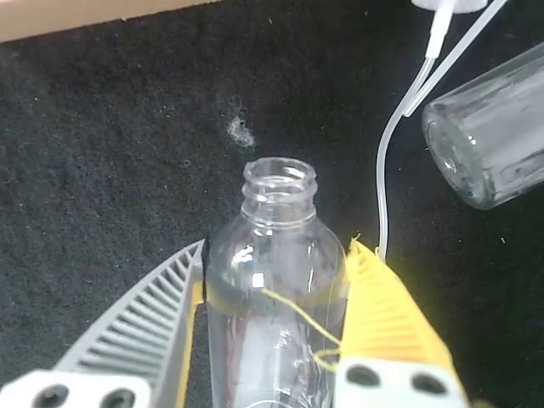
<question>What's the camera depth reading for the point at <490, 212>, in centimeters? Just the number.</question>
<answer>18.5</answer>
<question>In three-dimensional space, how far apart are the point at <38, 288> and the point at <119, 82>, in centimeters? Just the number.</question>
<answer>12.4</answer>
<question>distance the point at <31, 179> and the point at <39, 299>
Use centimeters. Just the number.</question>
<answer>6.9</answer>
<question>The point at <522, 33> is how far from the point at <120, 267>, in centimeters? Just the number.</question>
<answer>21.6</answer>
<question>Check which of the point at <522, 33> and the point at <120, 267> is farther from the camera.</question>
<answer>point at <120, 267></answer>
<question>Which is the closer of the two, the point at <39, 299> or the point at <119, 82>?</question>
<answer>point at <119, 82></answer>
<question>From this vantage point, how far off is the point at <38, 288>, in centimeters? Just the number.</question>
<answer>21.6</answer>
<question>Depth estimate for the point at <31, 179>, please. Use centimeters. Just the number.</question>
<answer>20.2</answer>
